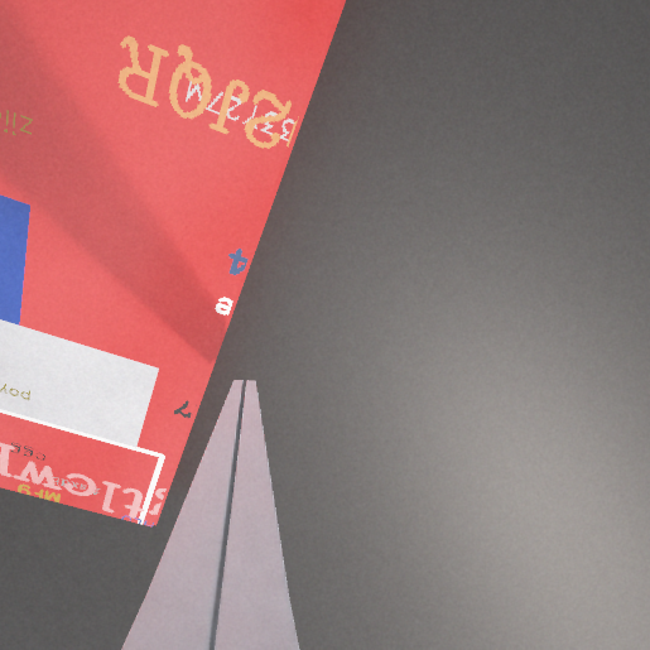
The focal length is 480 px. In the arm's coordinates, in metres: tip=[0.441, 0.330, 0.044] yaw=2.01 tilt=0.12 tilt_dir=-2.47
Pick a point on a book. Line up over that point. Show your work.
Book: pixel (54, 208)
Spot straight below the gripper: (255, 344)
Offset right in the picture ≈ -0.046 m
Offset up in the picture ≈ 0.047 m
Picture right, in the arm's axes = (cos(yaw), sin(yaw)) = (cos(2.01), sin(2.01)) = (-0.425, 0.905)
Picture up, in the arm's axes = (-sin(yaw), cos(yaw)) = (-0.905, -0.425)
Move = offset right * picture right + offset up * picture up = -0.046 * (-0.425, 0.905) + 0.047 * (-0.905, -0.425) = (-0.023, -0.062) m
New position = tip + move = (0.441, 0.330) + (-0.023, -0.062) = (0.418, 0.268) m
Distance to move = sqrt((-0.023)^2 + (-0.062)^2) = 0.066 m
Lined up already (within 0.02 m)? 0.066 >= 0.02, so no
